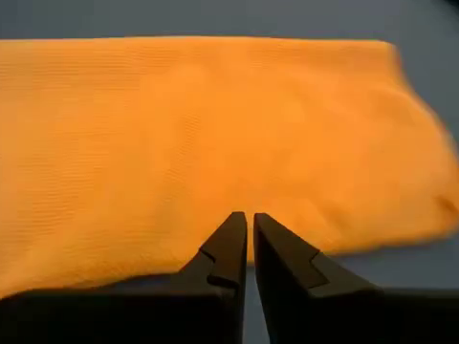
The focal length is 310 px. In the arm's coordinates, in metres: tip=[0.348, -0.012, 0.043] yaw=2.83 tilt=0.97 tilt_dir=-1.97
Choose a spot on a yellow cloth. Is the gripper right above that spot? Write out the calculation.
Yellow cloth: at (96, 143)
Where the gripper would land: (227, 266)
Error right in the picture ≈ -0.072 m
Error up in the picture ≈ 0.063 m
Picture right, in the arm's axes = (cos(yaw), sin(yaw)) = (cos(2.83), sin(2.83)) = (-0.952, 0.307)
Picture up, in the arm's axes = (-sin(yaw), cos(yaw)) = (-0.307, -0.952)
Move = error right × picture right + error up × picture up = -0.072 × (-0.952, 0.307) + 0.063 × (-0.307, -0.952) = (0.049, -0.082) m
Target = tip + move = (0.348, -0.012) + (0.049, -0.082) = (0.397, -0.094) m
Length of the move = √(0.049² + (-0.082)²) = 0.096 m
Lined up (within 0.02 m)? 0.096 ≥ 0.02, so no
